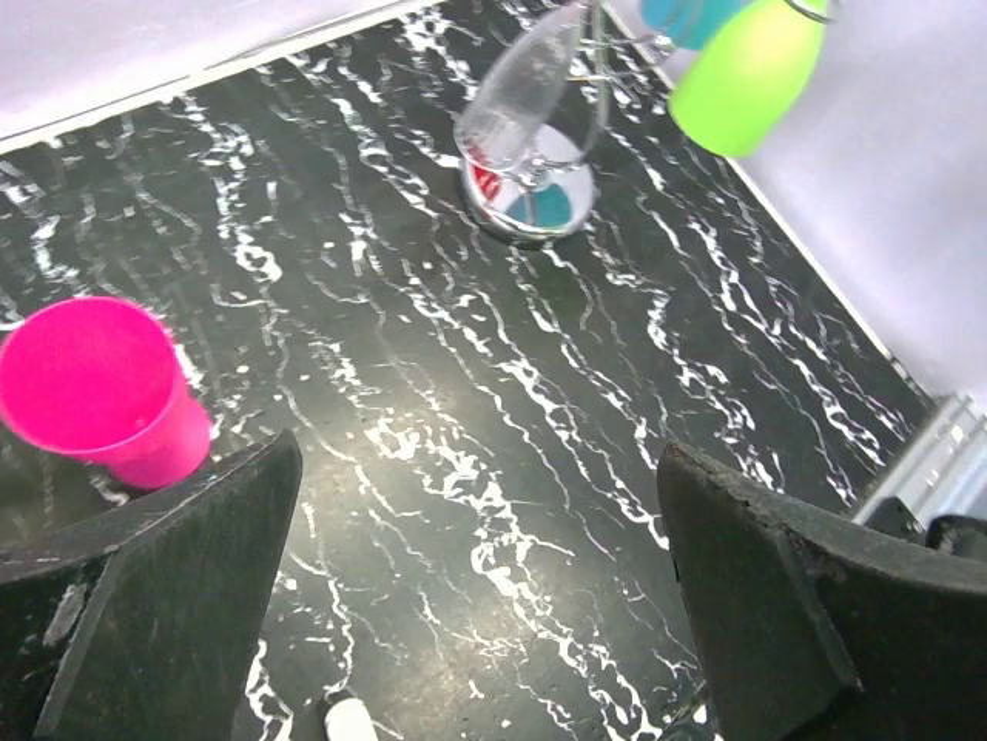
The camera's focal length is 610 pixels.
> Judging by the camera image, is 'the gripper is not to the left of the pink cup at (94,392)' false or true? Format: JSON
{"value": "true"}
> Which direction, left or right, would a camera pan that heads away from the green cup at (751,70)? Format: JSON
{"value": "left"}
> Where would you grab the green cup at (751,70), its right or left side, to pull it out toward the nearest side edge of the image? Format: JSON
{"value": "right"}
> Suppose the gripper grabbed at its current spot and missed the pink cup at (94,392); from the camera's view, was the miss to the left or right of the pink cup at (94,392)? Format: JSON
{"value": "right"}
